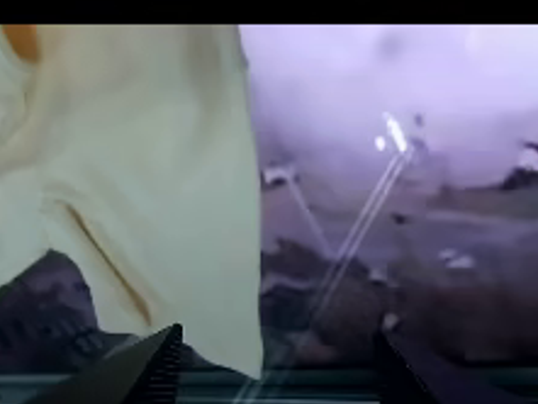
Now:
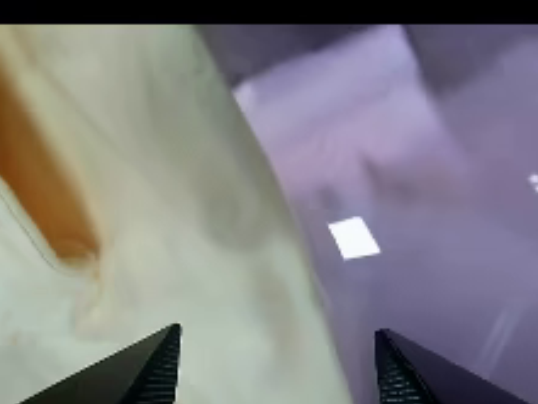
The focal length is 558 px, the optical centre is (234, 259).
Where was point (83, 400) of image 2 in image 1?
on the gripper
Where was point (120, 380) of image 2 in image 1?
on the gripper
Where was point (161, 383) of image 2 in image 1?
on the gripper
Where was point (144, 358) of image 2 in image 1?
on the gripper
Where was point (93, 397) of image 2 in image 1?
on the gripper
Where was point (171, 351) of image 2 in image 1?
on the gripper
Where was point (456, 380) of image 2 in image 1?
on the gripper
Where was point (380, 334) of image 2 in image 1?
on the gripper
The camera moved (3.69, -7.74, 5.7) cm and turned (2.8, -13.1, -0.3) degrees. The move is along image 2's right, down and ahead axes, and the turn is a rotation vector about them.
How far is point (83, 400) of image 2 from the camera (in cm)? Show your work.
Match in image 1: it moves with the camera, so can't triangulate
Estimated depth ≈ 11.1 cm
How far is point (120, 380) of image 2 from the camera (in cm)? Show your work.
Match in image 1: it moves with the camera, so can't triangulate
Estimated depth ≈ 12.2 cm
